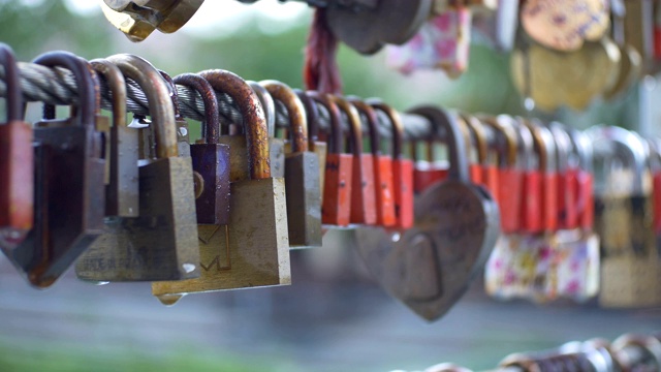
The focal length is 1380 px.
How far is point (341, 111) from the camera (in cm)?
56.9
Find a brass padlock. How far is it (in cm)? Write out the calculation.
Pixel: (245, 211)
Opposite edges: (234, 287), (251, 89)
Span in the image = sqrt((251 - 234)^2 + (287 - 89)^2) = 199 px
True span: about 6.8 cm
Distance = focal length * true span / span in the image = 1380 * 6.8 / 199 = 47.2 cm
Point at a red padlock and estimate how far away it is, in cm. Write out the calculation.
Pixel: (336, 169)
Opposite edges: (328, 95), (340, 226)
Span in the image = sqrt((340 - 328)^2 + (226 - 95)^2) = 132 px
True span: about 5.3 cm
Distance = focal length * true span / span in the image = 1380 * 5.3 / 132 = 55.4 cm
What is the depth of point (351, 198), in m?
0.562
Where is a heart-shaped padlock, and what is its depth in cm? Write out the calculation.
Pixel: (435, 235)
Opposite edges: (412, 309), (458, 125)
Span in the image = sqrt((458 - 412)^2 + (309 - 125)^2) = 190 px
True span: about 8.6 cm
Distance = focal length * true span / span in the image = 1380 * 8.6 / 190 = 62.5 cm
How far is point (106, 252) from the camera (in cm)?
44.6
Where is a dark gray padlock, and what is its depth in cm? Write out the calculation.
Pixel: (157, 204)
Opposite edges: (145, 280), (157, 71)
Span in the image = sqrt((157 - 145)^2 + (280 - 71)^2) = 209 px
True span: about 6.6 cm
Distance = focal length * true span / span in the image = 1380 * 6.6 / 209 = 43.6 cm
